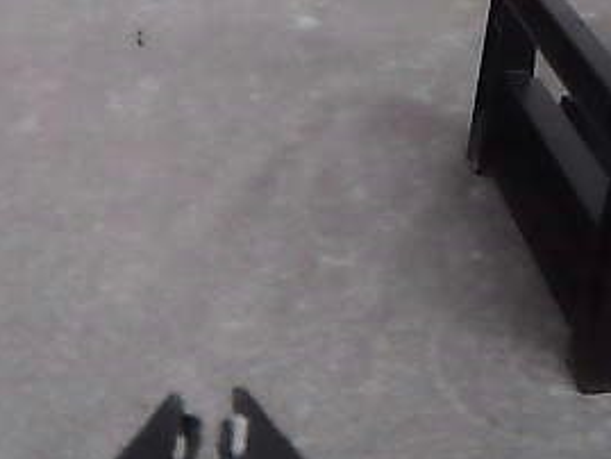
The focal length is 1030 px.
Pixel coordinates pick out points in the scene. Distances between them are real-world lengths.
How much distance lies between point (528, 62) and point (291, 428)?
157 mm

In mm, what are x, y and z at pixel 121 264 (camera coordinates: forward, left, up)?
(328, 59, -11)

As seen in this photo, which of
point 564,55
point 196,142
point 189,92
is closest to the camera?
point 564,55

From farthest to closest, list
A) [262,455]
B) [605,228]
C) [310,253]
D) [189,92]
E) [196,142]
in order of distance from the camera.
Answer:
[189,92]
[196,142]
[310,253]
[605,228]
[262,455]

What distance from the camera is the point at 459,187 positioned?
371 mm

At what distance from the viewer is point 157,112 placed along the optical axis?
40.7 centimetres

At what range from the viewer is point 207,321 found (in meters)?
0.31

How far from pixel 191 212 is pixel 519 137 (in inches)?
4.38

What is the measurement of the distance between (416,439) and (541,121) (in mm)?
111

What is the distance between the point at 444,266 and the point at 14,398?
13.9 centimetres

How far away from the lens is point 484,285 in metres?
0.33

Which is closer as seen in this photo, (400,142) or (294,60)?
(400,142)

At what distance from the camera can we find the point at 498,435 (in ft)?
0.91

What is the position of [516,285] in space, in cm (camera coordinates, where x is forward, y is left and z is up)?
(32.9, -6.5, -1.7)

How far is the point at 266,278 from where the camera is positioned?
12.83 inches

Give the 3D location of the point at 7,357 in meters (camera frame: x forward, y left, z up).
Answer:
(0.293, 0.085, -0.037)

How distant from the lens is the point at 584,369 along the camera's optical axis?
0.946ft

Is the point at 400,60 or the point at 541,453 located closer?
the point at 541,453

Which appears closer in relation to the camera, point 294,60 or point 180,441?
point 180,441

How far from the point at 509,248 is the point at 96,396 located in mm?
143

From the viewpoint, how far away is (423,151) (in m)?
0.39

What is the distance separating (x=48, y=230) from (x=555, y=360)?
16.5cm

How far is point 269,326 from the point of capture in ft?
1.01
